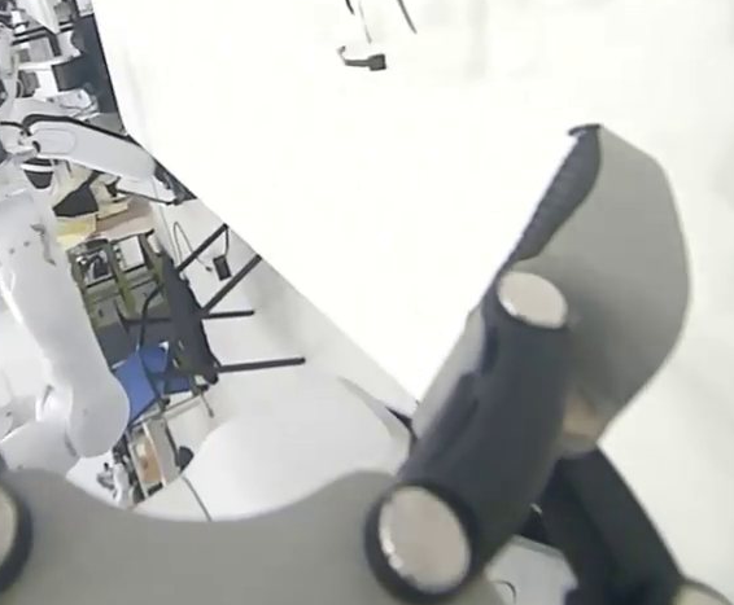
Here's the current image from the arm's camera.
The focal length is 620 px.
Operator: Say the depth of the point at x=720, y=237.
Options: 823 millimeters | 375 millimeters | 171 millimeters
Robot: 171 millimeters
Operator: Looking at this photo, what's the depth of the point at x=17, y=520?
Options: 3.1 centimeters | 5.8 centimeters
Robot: 5.8 centimeters
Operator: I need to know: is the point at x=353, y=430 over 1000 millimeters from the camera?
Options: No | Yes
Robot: No
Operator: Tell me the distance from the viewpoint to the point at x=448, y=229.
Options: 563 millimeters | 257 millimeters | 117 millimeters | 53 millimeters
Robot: 257 millimeters
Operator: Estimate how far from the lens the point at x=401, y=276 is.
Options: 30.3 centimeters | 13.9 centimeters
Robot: 30.3 centimeters
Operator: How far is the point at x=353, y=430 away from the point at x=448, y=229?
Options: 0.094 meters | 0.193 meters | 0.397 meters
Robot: 0.397 meters
